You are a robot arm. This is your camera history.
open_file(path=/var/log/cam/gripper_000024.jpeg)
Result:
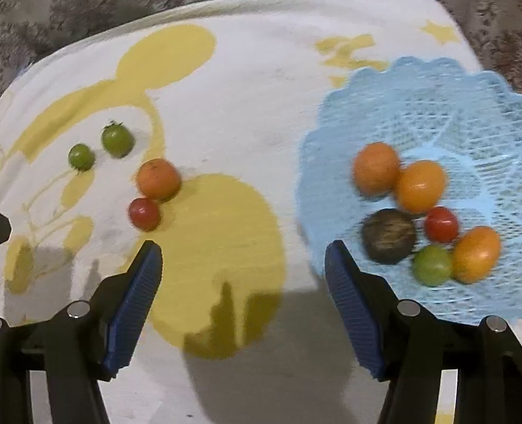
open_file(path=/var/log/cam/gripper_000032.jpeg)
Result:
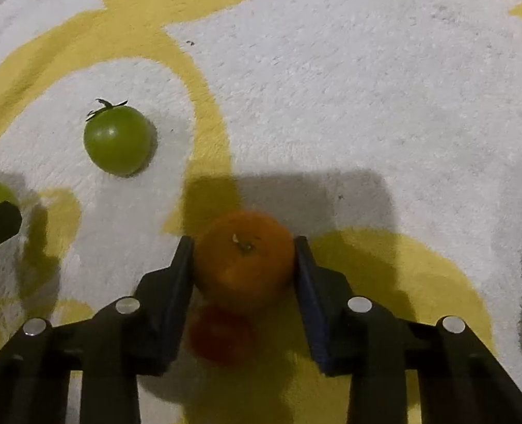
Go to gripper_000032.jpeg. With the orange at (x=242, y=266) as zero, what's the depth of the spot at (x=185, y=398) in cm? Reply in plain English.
The spot at (x=185, y=398) is 3.0cm farther back.
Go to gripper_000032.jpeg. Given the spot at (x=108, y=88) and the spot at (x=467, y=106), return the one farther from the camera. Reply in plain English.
That would be the spot at (x=108, y=88).
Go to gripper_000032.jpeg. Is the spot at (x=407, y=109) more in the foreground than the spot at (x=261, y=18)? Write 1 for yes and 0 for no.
1
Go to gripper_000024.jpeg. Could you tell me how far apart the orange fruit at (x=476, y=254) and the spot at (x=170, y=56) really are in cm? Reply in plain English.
It comes to 40.1cm.
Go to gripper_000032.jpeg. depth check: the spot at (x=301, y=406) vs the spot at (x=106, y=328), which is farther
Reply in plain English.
The spot at (x=301, y=406) is deeper.
